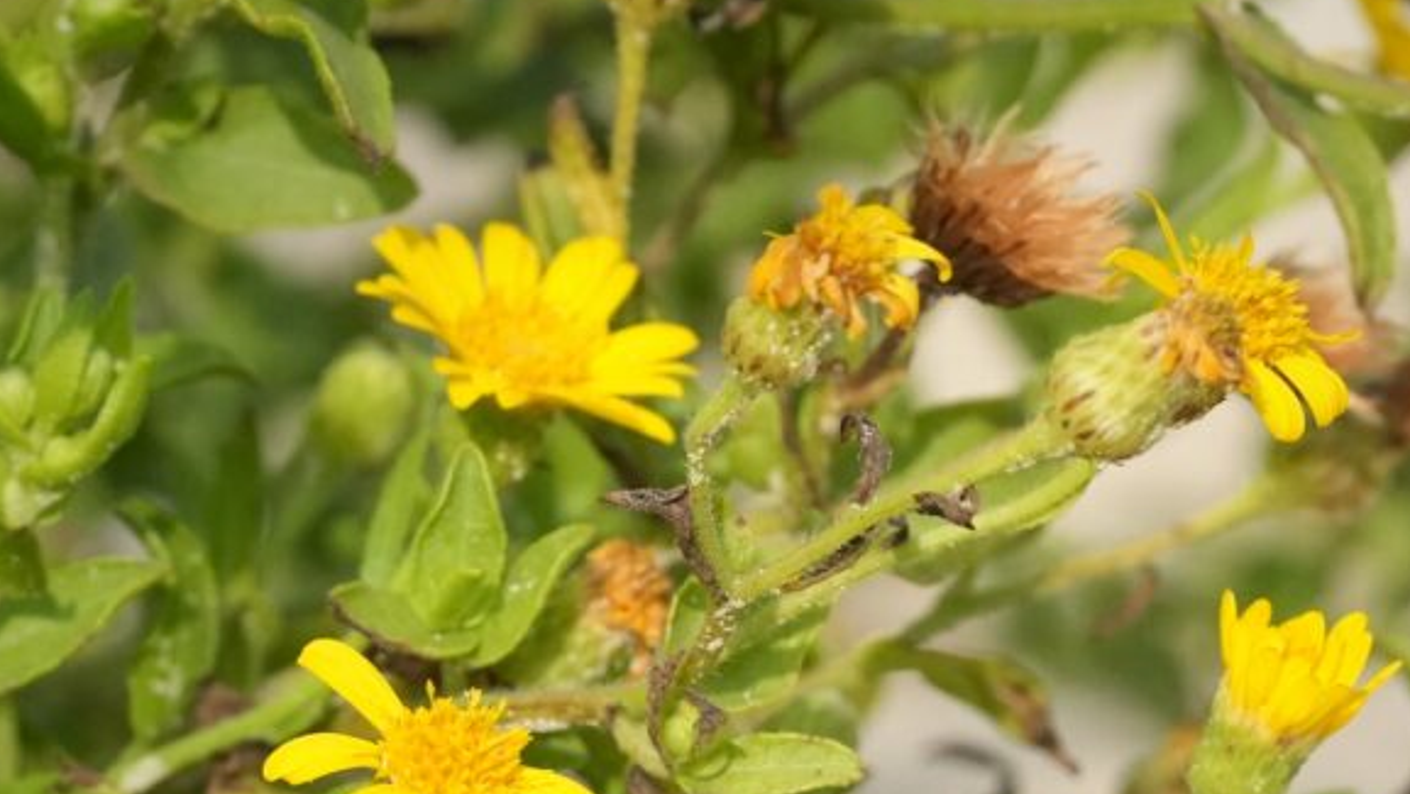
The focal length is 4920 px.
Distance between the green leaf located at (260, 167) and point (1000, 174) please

~57 mm

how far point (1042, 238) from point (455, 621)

~48 mm

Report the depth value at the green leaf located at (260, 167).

~358 mm

